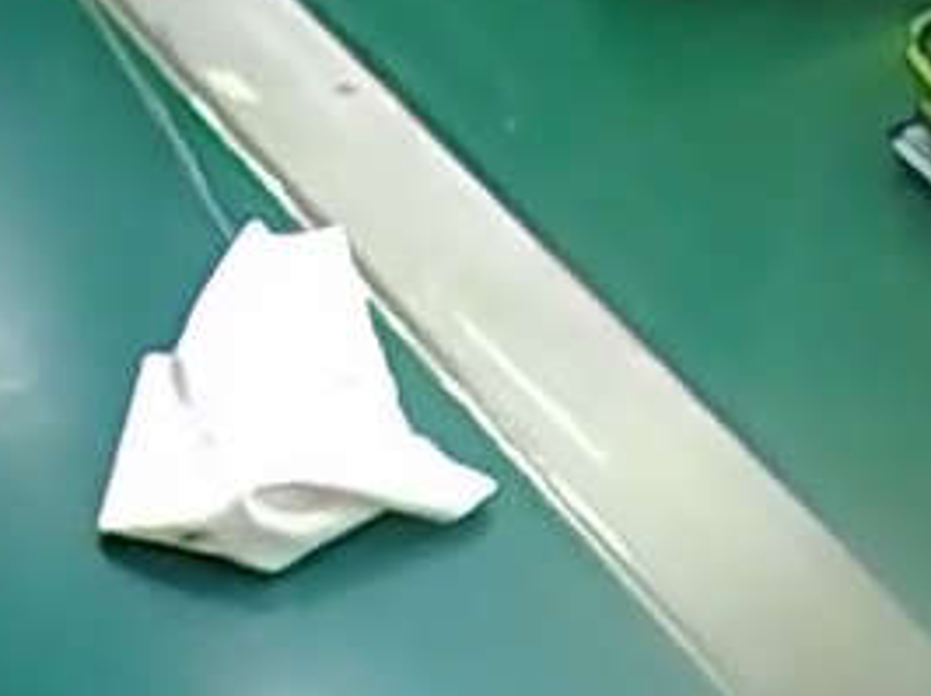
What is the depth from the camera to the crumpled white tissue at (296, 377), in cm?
46.8
